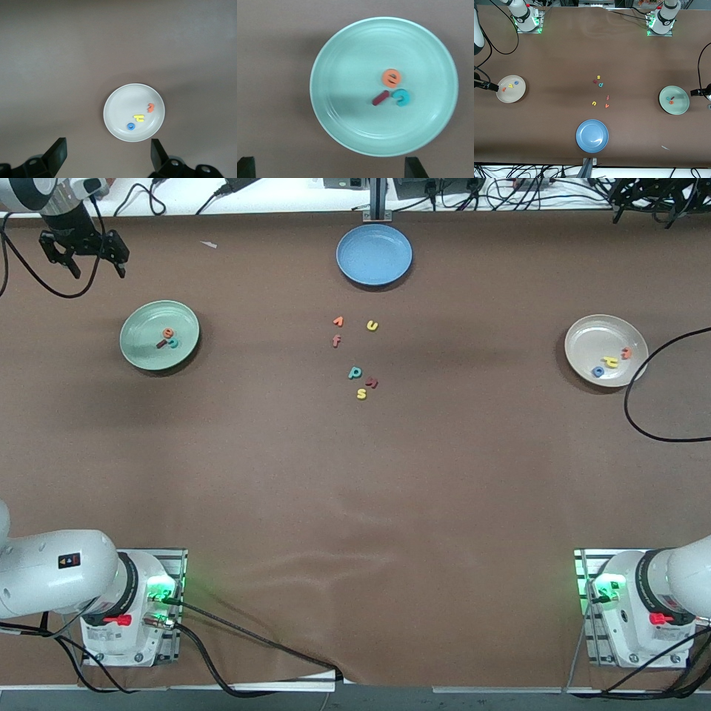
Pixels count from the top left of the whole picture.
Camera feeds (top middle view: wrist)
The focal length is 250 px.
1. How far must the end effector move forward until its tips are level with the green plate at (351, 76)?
19.8 centimeters
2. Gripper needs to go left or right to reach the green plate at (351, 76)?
Right
